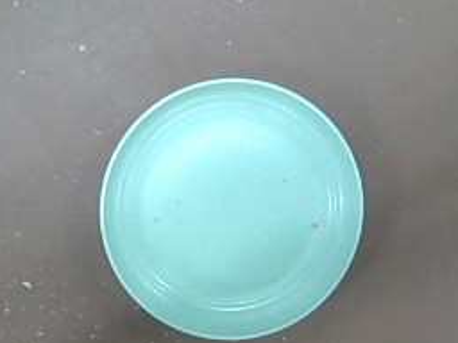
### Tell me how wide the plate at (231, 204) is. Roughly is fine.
For the plate at (231, 204), the width is 20 centimetres.

